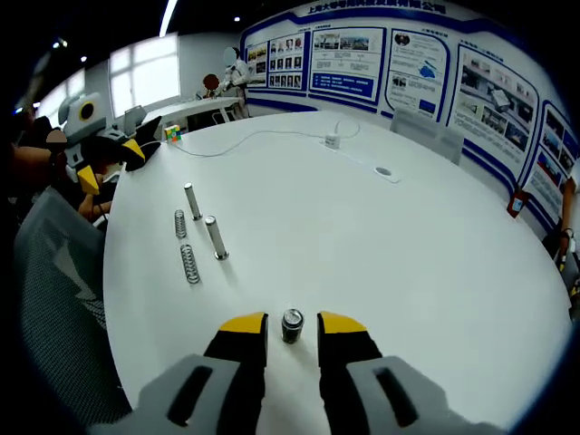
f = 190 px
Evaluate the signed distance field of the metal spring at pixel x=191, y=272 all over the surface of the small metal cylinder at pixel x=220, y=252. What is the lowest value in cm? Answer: 2.5 centimetres
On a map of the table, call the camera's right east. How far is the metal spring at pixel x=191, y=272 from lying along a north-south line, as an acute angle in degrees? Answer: 32 deg
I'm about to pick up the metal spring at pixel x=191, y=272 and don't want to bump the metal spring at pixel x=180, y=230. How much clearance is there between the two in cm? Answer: 3.2 centimetres
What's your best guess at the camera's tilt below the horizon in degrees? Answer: 41 deg
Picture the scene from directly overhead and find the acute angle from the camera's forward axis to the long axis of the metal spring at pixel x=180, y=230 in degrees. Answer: 24 deg
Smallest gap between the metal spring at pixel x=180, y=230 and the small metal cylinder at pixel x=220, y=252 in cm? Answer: 6.5 centimetres
